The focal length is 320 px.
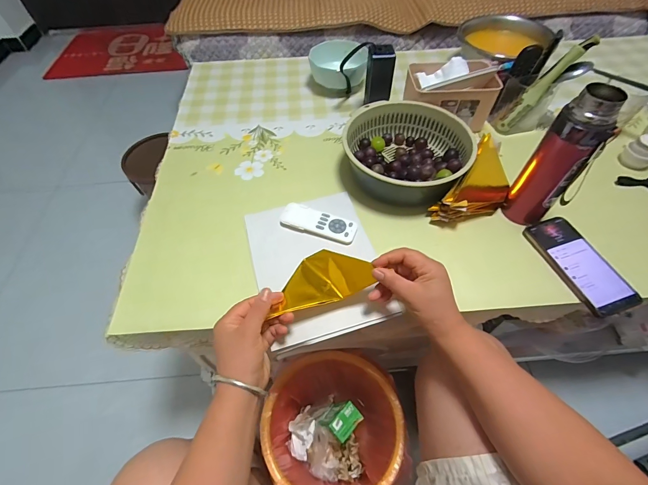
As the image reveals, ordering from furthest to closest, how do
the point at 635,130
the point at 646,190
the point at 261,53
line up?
the point at 261,53 → the point at 635,130 → the point at 646,190

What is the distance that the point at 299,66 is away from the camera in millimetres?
866

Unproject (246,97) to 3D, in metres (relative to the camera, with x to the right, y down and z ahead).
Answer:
(-0.188, -0.353, 0.787)

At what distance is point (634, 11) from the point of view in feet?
4.11

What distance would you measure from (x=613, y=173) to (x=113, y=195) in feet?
4.90

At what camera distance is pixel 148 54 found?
6.852 ft

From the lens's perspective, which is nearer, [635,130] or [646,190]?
[646,190]

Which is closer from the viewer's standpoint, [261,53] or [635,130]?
[635,130]

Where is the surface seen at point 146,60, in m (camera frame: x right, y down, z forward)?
(-1.101, -1.132, 2.013)

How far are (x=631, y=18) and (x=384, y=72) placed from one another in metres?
1.34

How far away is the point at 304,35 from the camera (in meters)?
1.23

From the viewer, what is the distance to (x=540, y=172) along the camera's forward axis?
48.5 cm

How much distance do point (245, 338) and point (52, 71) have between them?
101.97 inches

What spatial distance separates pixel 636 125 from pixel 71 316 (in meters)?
1.56

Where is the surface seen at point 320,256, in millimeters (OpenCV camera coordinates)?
(-5, 20, 465)

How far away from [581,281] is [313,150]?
50.5 centimetres

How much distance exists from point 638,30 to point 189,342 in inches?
75.38

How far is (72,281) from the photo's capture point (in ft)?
3.50

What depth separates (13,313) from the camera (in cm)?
103.6

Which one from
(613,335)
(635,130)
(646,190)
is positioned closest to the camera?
(646,190)

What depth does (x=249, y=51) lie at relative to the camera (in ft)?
4.12

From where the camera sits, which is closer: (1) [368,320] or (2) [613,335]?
(1) [368,320]

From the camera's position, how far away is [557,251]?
0.50m
